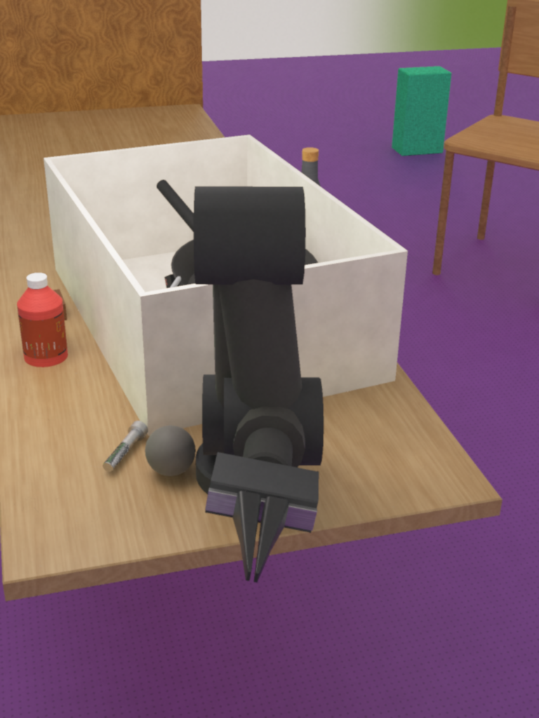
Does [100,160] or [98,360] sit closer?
[98,360]

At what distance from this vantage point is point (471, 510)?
1.23 metres

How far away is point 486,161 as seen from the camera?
4.30m

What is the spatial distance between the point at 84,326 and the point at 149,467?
426 mm

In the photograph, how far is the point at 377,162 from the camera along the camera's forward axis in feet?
14.01

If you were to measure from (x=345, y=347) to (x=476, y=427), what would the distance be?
1.13 meters

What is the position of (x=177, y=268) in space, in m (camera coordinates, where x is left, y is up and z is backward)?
(0.148, 0.146, -1.532)

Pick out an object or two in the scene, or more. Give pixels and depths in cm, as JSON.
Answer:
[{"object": "bottle", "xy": [41, 324], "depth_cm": 146.5}, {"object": "ball", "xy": [170, 450], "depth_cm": 122.4}]

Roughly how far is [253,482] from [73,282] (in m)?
0.85

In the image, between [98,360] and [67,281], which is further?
[67,281]

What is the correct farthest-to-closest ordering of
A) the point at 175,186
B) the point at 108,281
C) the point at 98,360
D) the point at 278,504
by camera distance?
the point at 175,186, the point at 98,360, the point at 108,281, the point at 278,504

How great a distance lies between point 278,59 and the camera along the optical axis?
599.0cm

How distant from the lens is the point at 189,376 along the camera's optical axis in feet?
4.34

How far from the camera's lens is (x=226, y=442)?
1061mm

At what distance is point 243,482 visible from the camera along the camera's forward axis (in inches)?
36.50

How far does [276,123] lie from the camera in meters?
4.78

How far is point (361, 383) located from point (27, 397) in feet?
1.66

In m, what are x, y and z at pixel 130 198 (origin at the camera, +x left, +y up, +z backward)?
(0.263, 0.305, -1.801)
